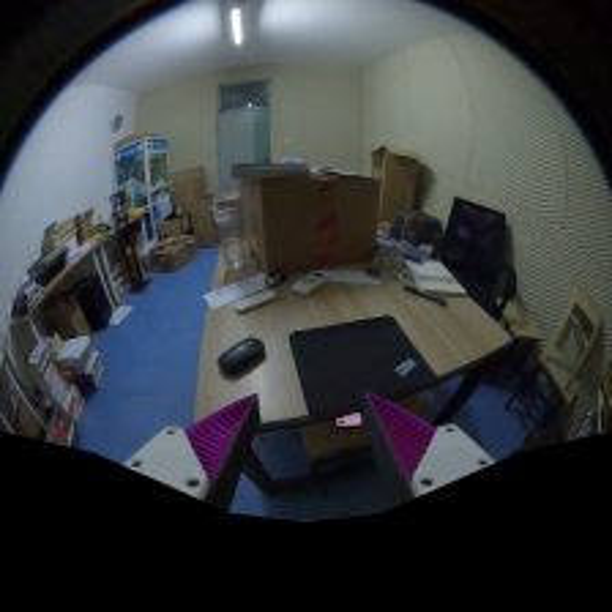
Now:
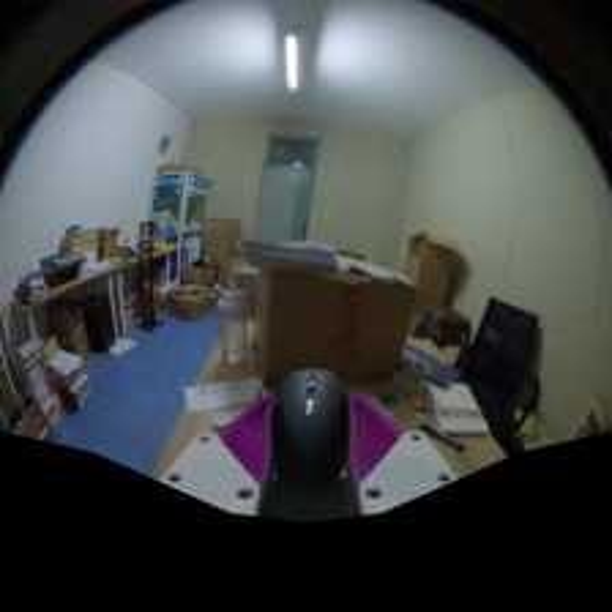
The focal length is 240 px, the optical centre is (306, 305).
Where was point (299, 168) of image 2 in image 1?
[252, 108]
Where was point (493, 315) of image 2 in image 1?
[460, 213]
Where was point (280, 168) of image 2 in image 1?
[233, 112]
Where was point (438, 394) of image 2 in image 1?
[414, 266]
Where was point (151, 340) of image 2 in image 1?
[145, 298]
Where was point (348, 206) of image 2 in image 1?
[307, 133]
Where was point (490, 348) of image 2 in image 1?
[462, 242]
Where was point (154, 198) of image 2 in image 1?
[117, 172]
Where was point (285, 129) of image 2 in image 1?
[233, 77]
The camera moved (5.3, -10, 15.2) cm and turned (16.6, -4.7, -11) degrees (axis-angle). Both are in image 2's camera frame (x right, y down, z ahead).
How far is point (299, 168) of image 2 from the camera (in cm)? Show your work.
Same point in image 1: (252, 108)
Lens distortion: too large to triangulate
Depth ≈ 342.5 cm
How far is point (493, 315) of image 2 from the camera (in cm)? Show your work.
Same point in image 1: (460, 213)
Lens distortion: too large to triangulate
Depth ≈ 119.9 cm
